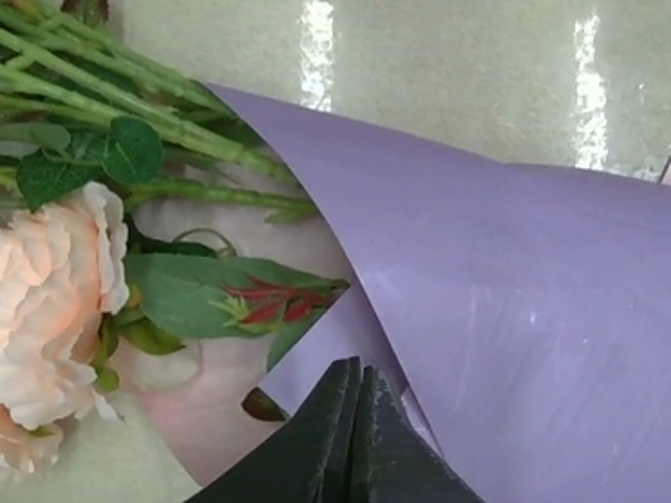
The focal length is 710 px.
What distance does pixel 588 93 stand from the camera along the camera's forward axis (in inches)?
9.99

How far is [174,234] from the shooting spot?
258mm

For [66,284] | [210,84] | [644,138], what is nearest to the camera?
[66,284]

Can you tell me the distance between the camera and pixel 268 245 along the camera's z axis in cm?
25.6

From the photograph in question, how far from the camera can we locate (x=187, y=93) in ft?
0.73

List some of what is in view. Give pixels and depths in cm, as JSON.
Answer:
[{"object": "flowers", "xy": [28, 303], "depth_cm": 19.2}]

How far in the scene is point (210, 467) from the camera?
259 millimetres

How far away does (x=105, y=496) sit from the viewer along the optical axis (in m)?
0.26

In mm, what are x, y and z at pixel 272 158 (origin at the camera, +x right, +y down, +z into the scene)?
(-19, -29, 221)

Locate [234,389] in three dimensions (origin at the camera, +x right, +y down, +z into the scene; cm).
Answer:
(-3.6, 5.0, 25.7)

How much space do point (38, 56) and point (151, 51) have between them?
5.7 centimetres

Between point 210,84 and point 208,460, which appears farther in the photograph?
point 208,460

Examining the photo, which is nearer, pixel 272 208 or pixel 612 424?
pixel 612 424

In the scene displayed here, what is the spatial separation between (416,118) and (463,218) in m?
0.07

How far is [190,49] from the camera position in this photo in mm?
257

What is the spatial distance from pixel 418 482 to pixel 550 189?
0.14 m

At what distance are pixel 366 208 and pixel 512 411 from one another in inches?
2.73

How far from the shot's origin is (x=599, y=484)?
0.20 metres
